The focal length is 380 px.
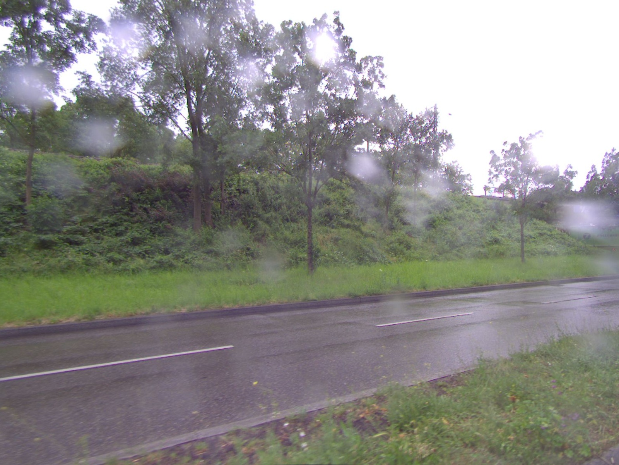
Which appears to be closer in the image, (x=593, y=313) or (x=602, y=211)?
(x=593, y=313)

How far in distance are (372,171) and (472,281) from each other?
555 centimetres

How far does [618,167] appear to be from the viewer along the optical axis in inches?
1142

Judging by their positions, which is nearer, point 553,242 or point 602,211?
point 602,211

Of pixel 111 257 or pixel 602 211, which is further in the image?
pixel 602 211

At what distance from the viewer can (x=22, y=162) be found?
18.7 meters

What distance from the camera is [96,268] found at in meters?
13.7

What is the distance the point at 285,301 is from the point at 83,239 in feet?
34.6

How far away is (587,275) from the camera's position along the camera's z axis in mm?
17991

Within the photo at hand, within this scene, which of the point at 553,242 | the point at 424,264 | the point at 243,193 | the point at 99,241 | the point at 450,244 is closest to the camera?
the point at 99,241

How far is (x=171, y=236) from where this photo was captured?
17.4 m

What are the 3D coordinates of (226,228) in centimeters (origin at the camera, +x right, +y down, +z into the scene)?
(-423, -19, 1945)

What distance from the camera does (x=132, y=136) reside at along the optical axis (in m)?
16.4

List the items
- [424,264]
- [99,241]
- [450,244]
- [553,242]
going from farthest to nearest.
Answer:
[553,242], [450,244], [424,264], [99,241]

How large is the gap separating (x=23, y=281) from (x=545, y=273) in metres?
19.5

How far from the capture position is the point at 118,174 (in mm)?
20063

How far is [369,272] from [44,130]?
115 ft

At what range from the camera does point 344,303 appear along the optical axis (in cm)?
1096

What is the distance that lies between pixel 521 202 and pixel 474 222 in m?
7.19

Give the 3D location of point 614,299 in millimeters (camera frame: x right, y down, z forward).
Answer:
(8463, 1789, 10398)

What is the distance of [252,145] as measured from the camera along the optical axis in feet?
38.0

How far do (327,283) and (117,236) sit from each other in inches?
378

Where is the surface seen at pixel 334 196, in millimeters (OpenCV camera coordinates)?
(1718, -2440, 26670)
